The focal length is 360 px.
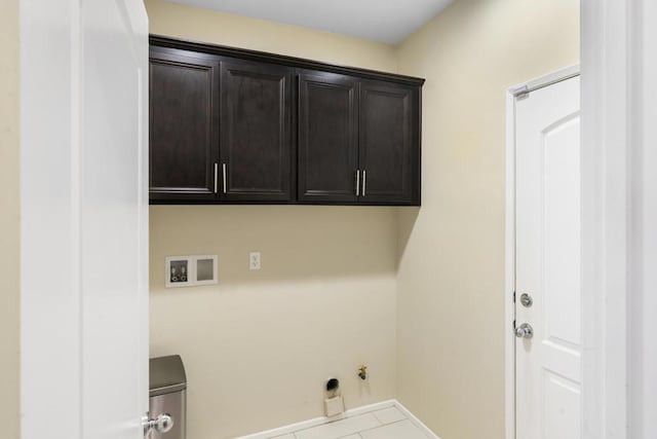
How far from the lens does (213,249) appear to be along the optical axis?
2242 millimetres

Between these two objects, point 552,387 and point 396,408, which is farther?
point 396,408

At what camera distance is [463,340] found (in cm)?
210

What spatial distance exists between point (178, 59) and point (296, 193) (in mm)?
921

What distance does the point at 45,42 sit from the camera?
31 cm

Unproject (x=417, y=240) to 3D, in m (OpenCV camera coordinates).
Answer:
(0.62, 0.14, 2.49)

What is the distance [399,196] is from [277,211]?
813 mm

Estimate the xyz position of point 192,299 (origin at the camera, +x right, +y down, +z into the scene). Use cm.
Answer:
(-83, 49, 221)

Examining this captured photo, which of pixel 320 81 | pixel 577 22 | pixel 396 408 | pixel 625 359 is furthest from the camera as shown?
pixel 396 408

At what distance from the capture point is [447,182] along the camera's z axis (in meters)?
2.21

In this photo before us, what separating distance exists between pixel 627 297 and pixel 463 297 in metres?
1.71

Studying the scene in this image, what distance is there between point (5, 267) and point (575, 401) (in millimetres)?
1939

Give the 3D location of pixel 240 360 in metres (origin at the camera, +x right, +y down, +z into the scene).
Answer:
(-0.57, 0.91, 2.32)

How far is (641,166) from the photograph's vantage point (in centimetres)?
46

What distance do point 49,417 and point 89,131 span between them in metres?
0.33

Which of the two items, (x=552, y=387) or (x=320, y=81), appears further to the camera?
(x=320, y=81)

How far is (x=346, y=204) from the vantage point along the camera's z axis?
2.21 metres

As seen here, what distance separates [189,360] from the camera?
7.21 ft

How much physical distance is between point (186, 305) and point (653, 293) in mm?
2200

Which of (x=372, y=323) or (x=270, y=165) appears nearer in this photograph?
(x=270, y=165)

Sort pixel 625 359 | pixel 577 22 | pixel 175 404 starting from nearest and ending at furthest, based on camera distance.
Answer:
pixel 625 359
pixel 577 22
pixel 175 404

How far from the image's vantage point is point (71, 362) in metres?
0.39

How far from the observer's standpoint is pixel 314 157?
2.12m
